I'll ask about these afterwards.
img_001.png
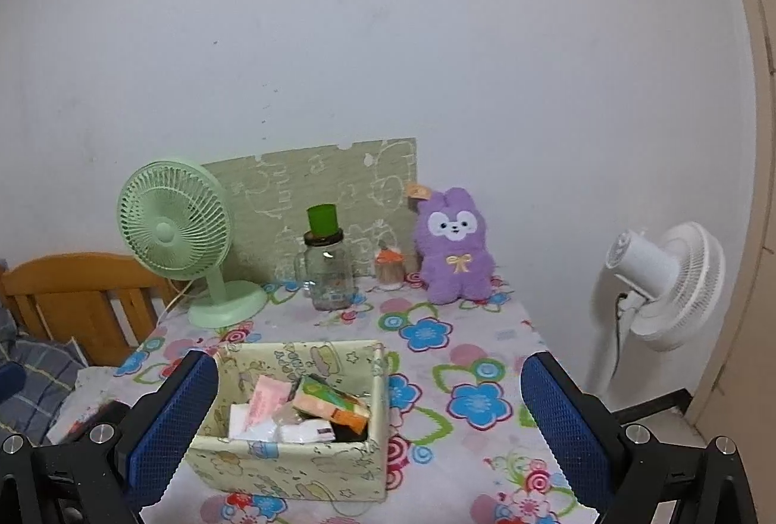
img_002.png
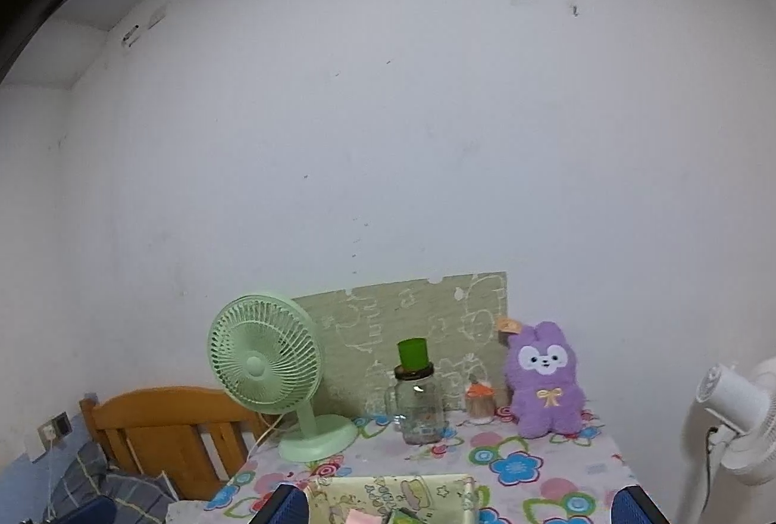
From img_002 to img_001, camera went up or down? Down.
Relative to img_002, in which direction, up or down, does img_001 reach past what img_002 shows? Down.
